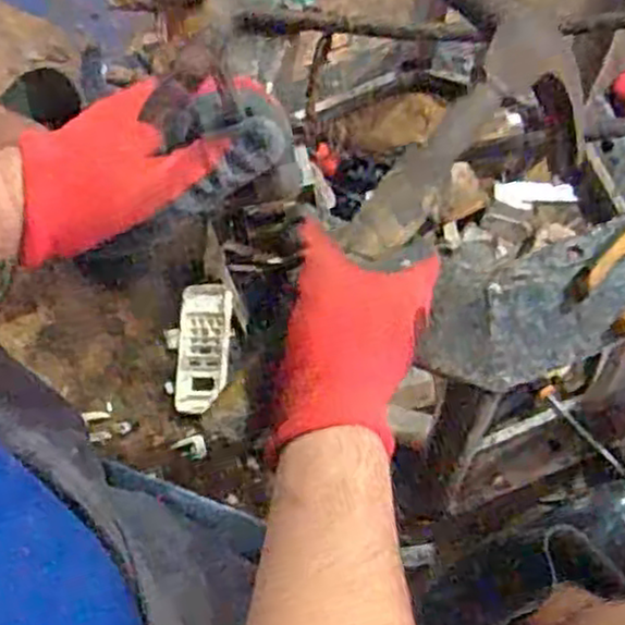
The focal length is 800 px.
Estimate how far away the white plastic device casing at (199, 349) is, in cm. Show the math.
Endpoints: (210, 283), (197, 415)
True span: about 13.8 cm
Span in pixels = sqrt((210 - 197)^2 + (415 - 283)^2) = 133 px
Distance from the camera = focal length * true span / span in pixels = 800 * 13.8 / 133 = 83.0 cm
